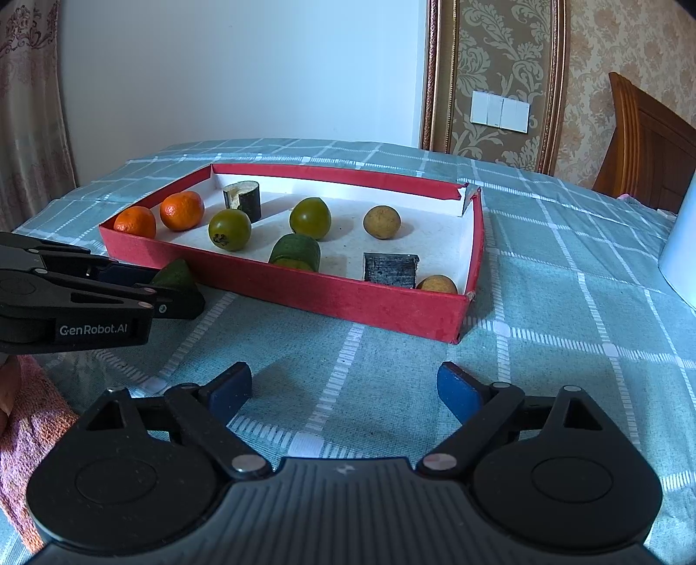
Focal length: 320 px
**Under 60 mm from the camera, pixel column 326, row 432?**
No.

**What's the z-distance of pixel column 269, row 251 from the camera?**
255 mm.

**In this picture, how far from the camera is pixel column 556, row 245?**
285 mm.

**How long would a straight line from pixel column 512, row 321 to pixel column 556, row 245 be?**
158 mm.

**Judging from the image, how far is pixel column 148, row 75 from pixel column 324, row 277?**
1034 mm.

